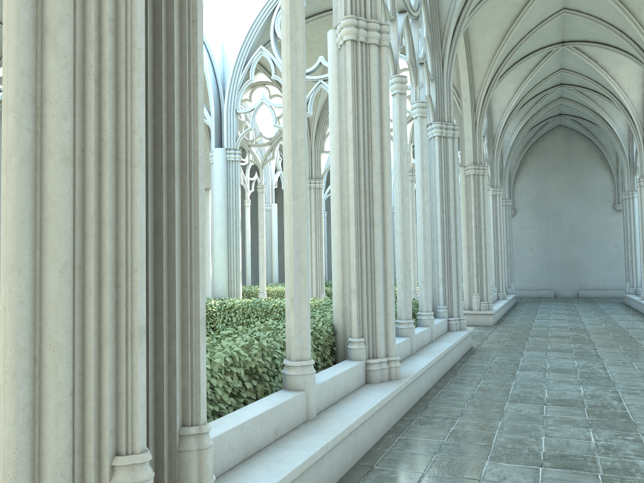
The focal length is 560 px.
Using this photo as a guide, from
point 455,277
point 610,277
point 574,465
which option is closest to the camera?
point 574,465

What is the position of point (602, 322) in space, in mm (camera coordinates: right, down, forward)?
(7129, 2052, 14158)

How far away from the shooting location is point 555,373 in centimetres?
768

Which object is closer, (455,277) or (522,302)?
(455,277)

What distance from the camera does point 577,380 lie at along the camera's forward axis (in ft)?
23.5

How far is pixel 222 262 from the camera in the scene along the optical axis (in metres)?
11.6

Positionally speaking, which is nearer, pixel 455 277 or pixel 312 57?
pixel 455 277

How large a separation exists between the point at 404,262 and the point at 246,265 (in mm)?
13496

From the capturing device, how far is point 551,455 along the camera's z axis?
14.4ft

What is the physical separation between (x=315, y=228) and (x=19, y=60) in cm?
1397

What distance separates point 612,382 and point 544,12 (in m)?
9.95

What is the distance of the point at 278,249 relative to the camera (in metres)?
30.7

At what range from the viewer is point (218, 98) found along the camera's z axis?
39.8 feet

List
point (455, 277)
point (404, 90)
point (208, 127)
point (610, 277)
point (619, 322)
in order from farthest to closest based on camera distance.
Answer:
1. point (610, 277)
2. point (208, 127)
3. point (619, 322)
4. point (455, 277)
5. point (404, 90)

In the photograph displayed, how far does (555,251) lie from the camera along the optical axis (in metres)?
25.3

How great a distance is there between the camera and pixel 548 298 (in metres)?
24.4

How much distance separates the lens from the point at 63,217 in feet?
6.92

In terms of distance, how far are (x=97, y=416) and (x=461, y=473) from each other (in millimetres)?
2852

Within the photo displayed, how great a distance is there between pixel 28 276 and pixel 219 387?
204cm

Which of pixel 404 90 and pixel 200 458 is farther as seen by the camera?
pixel 404 90

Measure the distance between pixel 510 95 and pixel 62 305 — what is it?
17.8 metres

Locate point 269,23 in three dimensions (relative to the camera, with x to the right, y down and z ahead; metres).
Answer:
(-1.14, -4.74, 12.13)

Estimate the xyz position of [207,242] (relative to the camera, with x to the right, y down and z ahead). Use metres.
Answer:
(-3.58, 0.03, 17.48)
